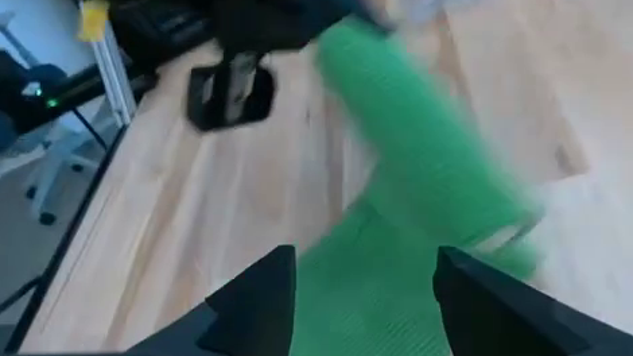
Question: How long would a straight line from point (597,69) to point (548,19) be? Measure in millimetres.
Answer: 60 millimetres

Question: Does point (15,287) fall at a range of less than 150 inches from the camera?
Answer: yes

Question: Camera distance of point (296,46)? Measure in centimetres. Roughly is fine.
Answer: 20 centimetres

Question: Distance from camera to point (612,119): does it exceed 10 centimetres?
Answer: yes

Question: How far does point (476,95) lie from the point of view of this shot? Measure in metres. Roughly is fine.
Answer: 0.27 metres

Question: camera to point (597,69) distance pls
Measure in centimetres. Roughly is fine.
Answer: 24 centimetres

